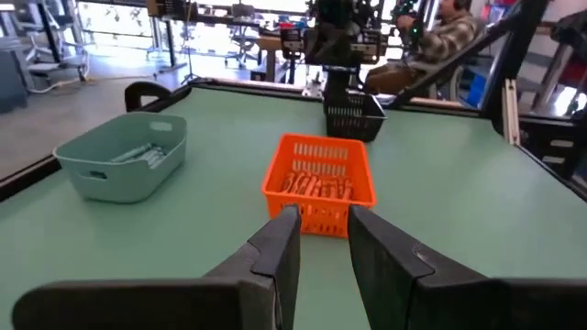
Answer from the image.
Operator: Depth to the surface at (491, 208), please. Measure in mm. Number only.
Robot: 406
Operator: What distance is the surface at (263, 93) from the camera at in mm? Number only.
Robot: 761
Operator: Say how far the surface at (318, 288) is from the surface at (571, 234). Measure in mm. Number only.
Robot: 342
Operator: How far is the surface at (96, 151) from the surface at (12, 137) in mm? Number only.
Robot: 2605
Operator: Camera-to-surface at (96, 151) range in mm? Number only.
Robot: 386
